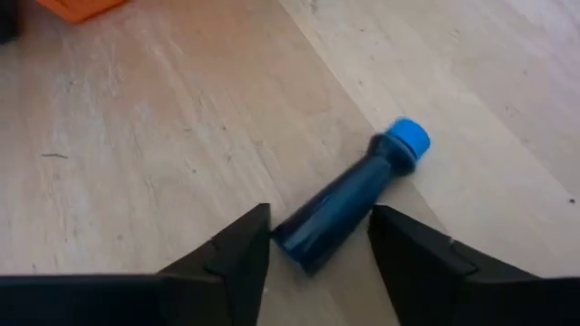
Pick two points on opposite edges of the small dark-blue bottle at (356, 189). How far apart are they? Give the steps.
Actual span ~ 6.0 cm
Endpoints: (289, 257), (420, 125)
Apparent span = sqrt((420 - 289)**2 + (257 - 125)**2) = 186 px
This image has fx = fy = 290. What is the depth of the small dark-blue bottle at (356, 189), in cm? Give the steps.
Distance from the camera = focal length * actual span / apparent span = 290 * 6.0 / 186 = 9.4 cm
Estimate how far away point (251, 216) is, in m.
0.091
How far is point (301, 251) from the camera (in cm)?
8.5
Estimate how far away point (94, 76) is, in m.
0.125
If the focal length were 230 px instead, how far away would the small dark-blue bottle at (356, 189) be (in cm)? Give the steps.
Distance from the camera = focal length * actual span / apparent span = 230 * 6.0 / 186 = 7.4 cm
